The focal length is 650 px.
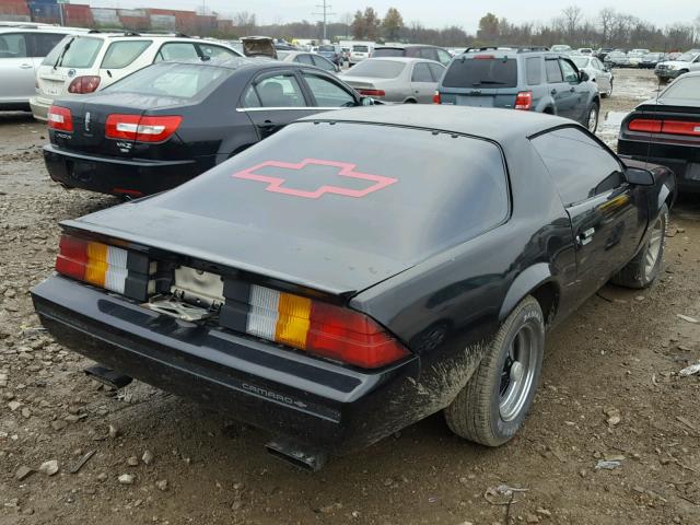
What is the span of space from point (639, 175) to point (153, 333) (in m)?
3.03

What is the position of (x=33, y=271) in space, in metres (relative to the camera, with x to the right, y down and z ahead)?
(-2.34, 0.07, 4.82)

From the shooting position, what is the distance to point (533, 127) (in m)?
3.36

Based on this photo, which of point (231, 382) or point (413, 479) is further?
point (413, 479)

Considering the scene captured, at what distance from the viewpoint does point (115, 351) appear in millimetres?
2561

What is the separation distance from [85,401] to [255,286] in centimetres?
147

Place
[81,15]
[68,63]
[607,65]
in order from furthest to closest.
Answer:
[81,15] > [607,65] > [68,63]

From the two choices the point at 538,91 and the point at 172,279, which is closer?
the point at 172,279

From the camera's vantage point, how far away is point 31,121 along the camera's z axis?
12.8 metres

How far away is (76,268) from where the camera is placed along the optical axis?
2.78 m

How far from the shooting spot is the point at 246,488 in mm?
2645

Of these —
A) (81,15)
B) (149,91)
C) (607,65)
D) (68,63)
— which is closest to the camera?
(149,91)

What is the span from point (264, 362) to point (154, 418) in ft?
3.82

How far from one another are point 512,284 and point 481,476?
82cm

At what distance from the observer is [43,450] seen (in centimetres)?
283

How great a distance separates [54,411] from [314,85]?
4.65m

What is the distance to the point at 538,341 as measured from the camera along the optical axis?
3102 millimetres

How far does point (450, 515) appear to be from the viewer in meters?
2.52

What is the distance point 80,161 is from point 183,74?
52.4 inches

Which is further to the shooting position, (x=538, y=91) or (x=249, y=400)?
(x=538, y=91)

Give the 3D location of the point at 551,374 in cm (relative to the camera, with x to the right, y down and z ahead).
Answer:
(112, 62, 363)

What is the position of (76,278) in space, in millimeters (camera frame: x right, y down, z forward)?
(-1168, 68, 2789)

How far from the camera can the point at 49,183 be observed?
306 inches
